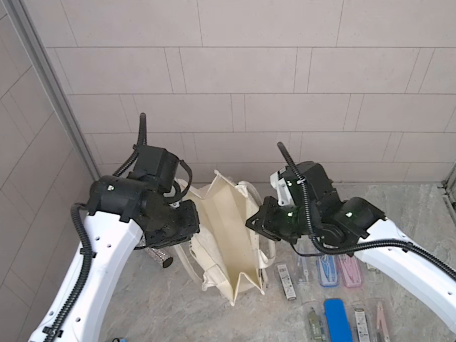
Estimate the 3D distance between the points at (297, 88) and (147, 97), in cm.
40.4
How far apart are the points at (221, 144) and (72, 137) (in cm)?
42.6
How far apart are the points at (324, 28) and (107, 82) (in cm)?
57.2
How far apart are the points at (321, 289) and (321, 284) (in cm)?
1.5
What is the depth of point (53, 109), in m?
0.99
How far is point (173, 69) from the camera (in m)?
0.95
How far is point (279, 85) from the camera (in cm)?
98.4
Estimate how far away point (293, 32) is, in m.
0.88
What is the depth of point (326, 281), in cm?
97.4
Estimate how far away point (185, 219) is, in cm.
65.7
